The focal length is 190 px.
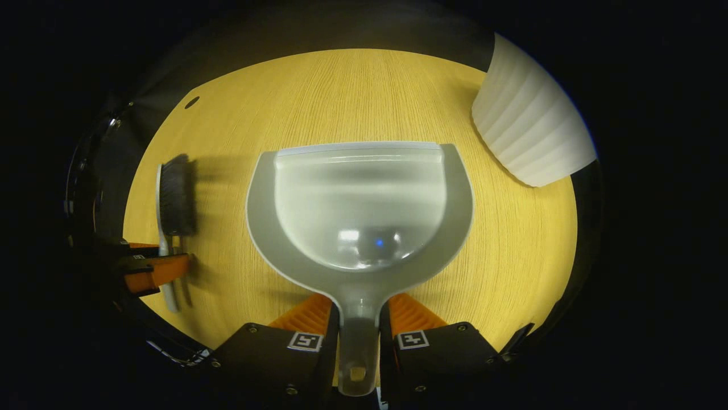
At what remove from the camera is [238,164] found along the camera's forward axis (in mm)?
184

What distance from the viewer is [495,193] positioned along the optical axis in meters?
0.175

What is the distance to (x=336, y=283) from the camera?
0.407 ft

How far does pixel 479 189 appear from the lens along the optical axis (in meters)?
0.175

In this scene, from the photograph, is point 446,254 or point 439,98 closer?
point 446,254

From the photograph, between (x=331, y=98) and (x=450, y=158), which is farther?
(x=331, y=98)

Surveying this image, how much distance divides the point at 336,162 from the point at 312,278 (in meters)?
0.114

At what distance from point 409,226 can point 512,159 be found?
0.503 ft

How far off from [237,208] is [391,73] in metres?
0.326

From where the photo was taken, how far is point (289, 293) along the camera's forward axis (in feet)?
0.500

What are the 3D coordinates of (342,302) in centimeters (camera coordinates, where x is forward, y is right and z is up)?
(10.5, -1.5, -6.9)

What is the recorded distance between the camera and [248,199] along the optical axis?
12.9cm

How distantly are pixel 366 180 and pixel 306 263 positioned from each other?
0.096 m

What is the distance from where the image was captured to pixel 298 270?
0.125 m

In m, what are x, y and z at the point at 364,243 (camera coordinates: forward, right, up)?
(0.151, 0.000, -0.032)

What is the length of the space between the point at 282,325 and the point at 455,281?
159 millimetres

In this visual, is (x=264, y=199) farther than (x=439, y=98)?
No

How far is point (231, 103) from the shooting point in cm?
21.1

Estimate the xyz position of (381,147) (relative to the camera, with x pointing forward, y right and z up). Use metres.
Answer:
(0.155, 0.015, 0.064)

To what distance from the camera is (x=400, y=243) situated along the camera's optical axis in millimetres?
150

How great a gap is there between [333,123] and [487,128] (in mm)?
189
